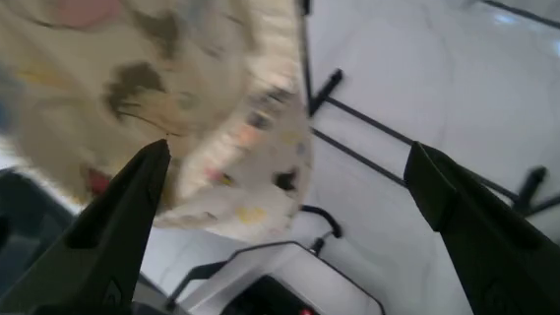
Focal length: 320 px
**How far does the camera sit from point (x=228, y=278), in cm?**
About 77.1 centimetres from the camera.

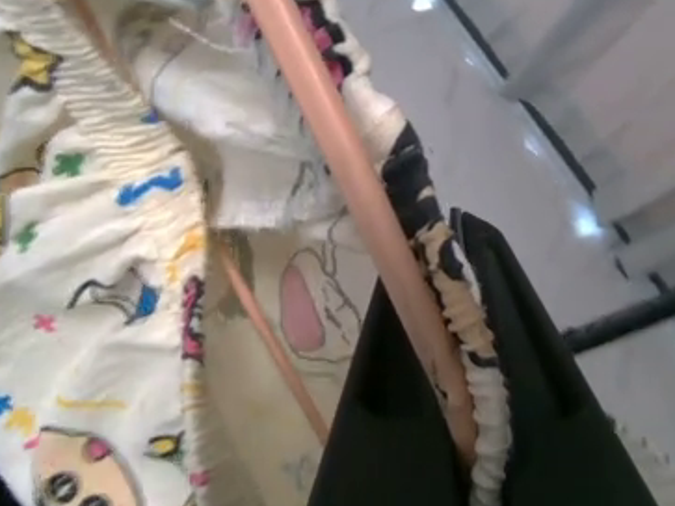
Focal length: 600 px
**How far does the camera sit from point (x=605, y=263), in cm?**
About 147.8 centimetres from the camera.

